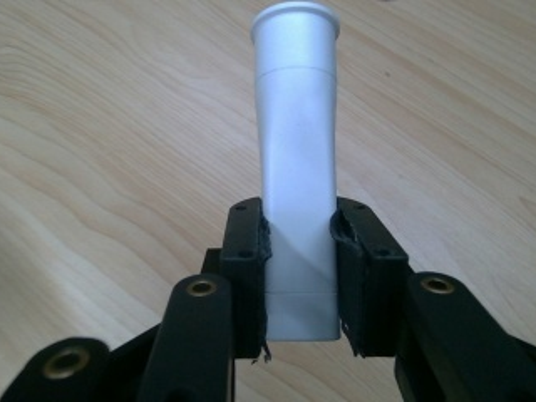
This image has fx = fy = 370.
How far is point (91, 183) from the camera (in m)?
0.229
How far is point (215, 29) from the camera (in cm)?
27.2
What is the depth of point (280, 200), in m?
0.087
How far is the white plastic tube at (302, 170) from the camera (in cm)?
8.7
